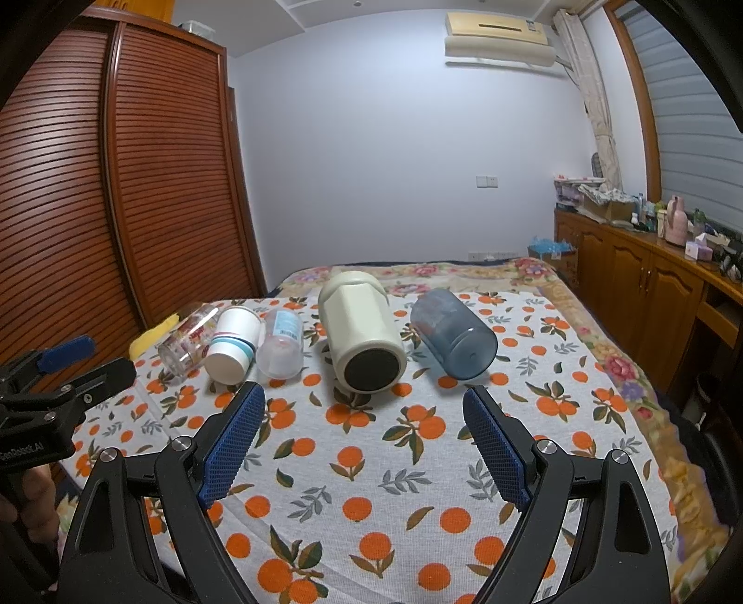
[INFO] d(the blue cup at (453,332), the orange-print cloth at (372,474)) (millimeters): 153
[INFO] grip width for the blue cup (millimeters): 61
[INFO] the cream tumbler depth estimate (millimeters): 255
